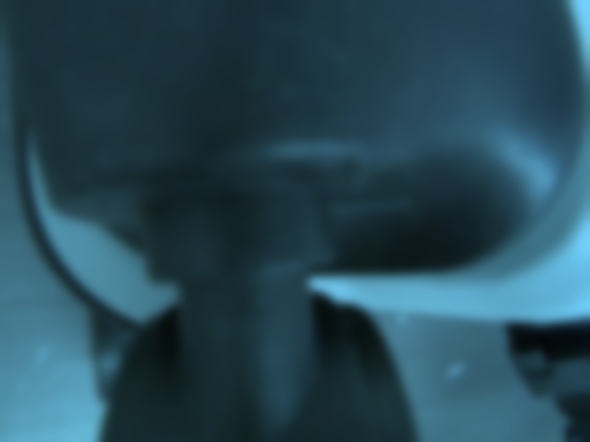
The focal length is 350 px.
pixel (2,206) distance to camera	181 mm
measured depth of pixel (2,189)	181 mm
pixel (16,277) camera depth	184 mm
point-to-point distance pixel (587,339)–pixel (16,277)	371 mm
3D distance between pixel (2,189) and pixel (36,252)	38 mm
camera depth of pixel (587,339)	265 mm
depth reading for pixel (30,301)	188 mm
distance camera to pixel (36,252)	190 mm
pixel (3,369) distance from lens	179 mm
